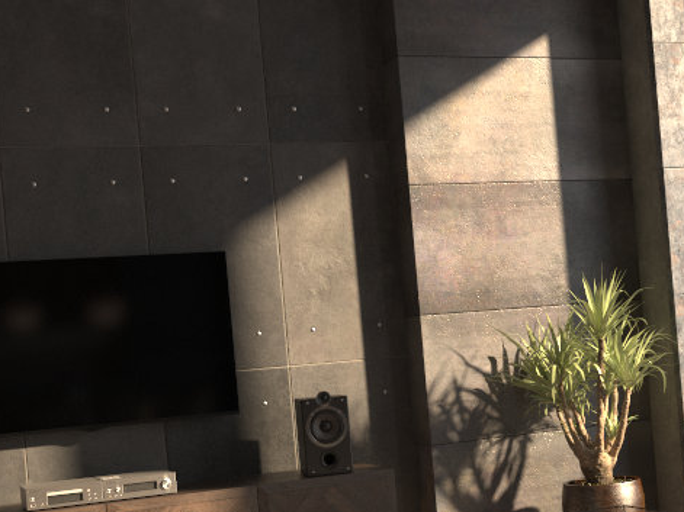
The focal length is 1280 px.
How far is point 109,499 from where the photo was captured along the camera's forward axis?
5084mm

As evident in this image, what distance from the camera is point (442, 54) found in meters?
6.05

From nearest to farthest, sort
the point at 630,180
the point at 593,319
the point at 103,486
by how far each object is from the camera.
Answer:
the point at 103,486 < the point at 593,319 < the point at 630,180

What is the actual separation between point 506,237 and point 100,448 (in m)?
2.09

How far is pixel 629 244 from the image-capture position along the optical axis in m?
6.28

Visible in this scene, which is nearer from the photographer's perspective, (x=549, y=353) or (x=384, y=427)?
(x=549, y=353)

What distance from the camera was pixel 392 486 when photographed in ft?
17.8

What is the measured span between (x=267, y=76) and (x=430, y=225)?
100cm

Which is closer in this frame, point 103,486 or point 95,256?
point 103,486

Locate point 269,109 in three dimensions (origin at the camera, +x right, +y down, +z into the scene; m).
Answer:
(-0.32, -0.66, 5.96)

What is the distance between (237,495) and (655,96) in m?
2.71

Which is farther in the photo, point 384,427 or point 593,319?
point 384,427

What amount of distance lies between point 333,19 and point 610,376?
6.89ft

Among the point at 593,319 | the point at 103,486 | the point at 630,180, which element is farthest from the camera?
the point at 630,180

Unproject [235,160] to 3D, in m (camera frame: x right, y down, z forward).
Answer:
(-0.47, -0.42, 5.88)

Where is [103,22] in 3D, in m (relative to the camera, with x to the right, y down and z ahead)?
(-1.02, -1.00, 5.76)

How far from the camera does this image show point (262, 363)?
19.1 ft

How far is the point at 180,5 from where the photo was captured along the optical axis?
5876 millimetres

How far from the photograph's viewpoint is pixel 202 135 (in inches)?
230

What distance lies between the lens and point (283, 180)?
595cm

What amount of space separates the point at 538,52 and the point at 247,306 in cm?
187

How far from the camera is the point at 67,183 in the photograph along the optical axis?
5.64 metres

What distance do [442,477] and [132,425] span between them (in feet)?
4.62
